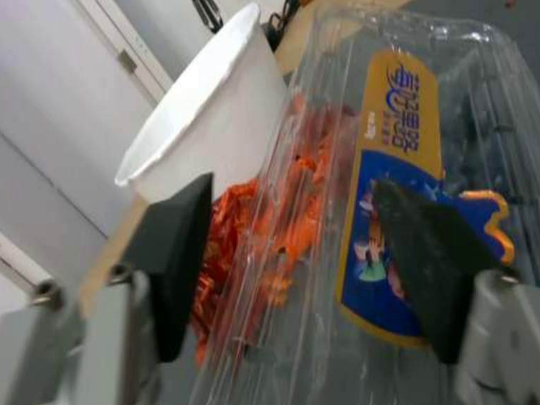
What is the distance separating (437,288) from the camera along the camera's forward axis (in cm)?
8.8

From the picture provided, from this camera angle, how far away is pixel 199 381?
9.36 inches

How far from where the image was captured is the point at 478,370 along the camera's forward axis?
7.9cm

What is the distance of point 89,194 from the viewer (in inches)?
40.08

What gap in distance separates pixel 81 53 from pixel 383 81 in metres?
0.828

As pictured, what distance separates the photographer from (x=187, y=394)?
10.00 inches

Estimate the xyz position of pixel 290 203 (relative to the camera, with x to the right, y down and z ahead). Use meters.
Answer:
(0.014, 0.000, 0.241)

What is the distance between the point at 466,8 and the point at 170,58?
2.855ft

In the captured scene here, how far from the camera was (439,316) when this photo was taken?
0.088 meters

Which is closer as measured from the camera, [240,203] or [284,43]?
[240,203]

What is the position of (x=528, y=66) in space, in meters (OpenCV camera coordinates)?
(0.153, -0.061, 0.200)

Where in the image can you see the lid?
(420, 142)

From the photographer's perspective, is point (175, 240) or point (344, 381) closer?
point (175, 240)

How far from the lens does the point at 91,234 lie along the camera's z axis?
3.397 feet

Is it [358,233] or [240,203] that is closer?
[358,233]

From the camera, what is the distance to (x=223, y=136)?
1.058ft

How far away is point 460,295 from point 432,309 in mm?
10

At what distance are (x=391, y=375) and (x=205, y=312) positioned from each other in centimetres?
15.0
